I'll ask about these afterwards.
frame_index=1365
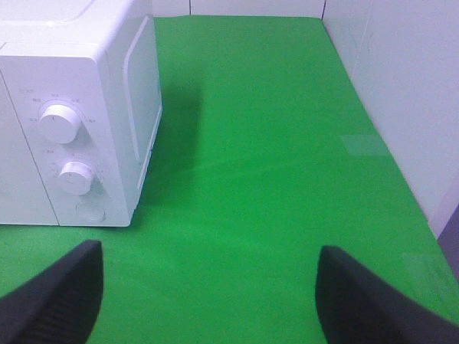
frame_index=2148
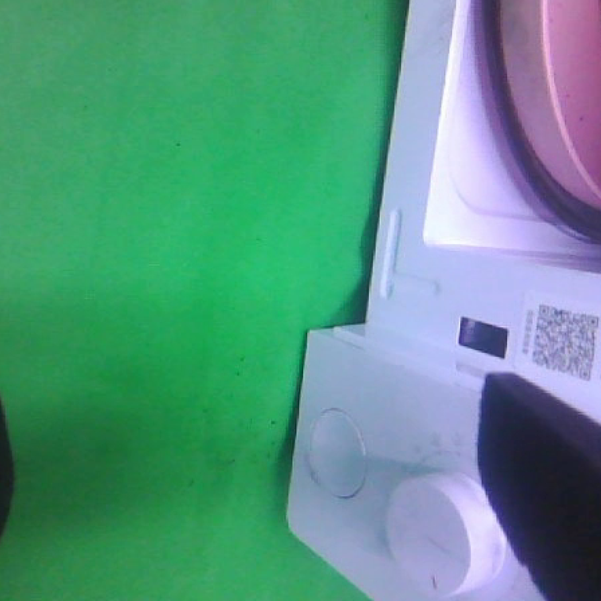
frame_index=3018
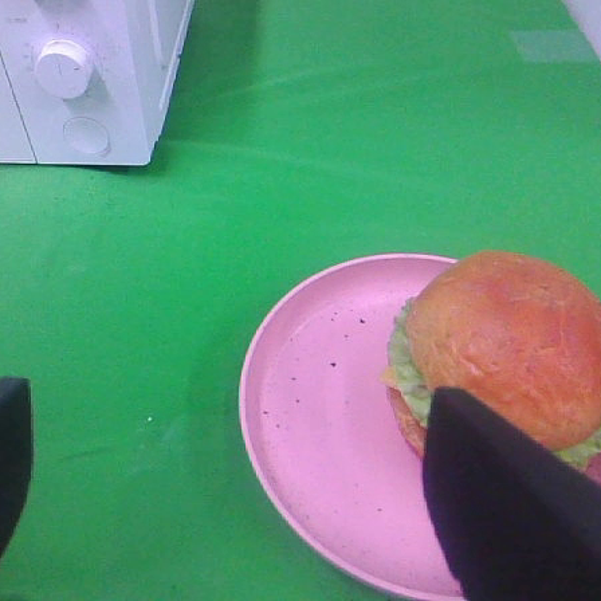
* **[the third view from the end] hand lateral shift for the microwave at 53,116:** 15.0 centimetres left.
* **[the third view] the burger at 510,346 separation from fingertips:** 22.6 centimetres.
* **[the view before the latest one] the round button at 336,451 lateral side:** Right.
